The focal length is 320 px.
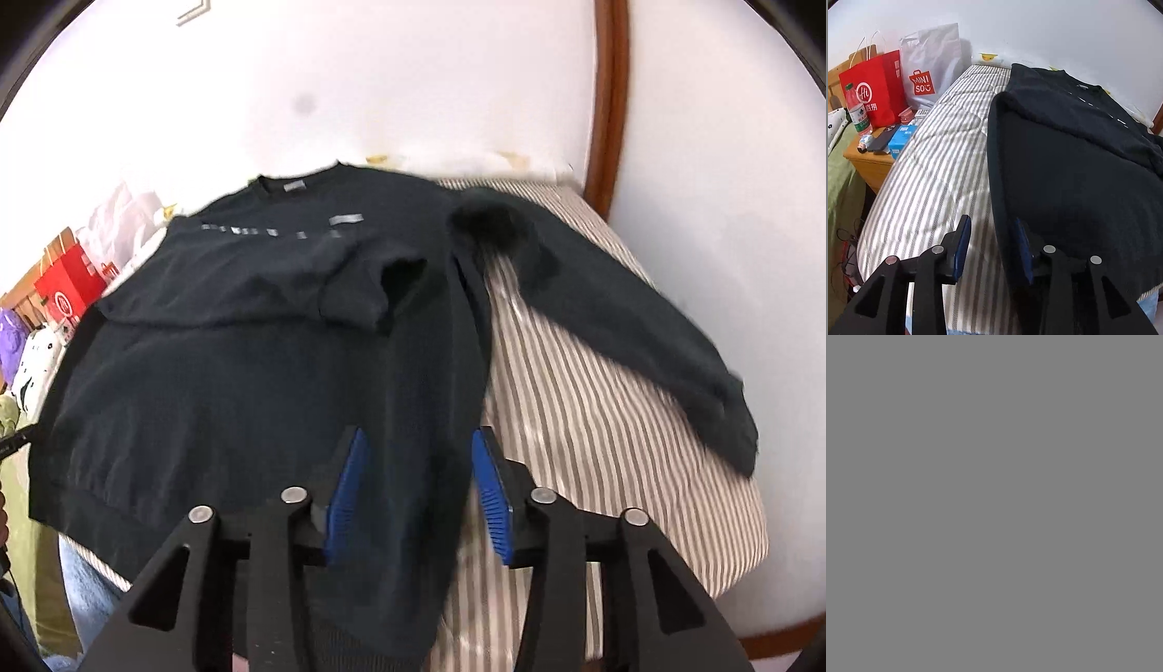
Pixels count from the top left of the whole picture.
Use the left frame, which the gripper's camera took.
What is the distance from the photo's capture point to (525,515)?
0.222 ft

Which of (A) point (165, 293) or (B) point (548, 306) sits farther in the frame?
(A) point (165, 293)

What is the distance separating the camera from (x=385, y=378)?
207 millimetres

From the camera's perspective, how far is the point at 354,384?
0.21 m

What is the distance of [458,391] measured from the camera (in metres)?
0.20

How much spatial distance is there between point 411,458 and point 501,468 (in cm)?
9.3

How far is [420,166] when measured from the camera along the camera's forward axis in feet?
1.66

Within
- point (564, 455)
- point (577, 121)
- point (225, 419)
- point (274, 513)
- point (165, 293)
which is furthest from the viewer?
point (577, 121)

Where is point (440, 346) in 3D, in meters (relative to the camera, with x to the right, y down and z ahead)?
(0.019, 0.007, 0.222)

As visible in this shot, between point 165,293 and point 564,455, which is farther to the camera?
point 165,293

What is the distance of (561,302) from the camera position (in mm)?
253

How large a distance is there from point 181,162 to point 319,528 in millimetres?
800

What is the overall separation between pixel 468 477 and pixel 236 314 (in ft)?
0.79

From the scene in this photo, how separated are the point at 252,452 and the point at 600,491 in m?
0.21

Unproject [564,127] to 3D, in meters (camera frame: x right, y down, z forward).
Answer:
(0.298, -0.421, 0.497)

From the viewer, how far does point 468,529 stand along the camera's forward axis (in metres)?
0.14

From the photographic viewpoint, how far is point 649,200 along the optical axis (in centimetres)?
42.9

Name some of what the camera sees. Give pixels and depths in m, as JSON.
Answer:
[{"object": "black long-sleeved sweatshirt", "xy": [267, 394], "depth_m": 0.204}]
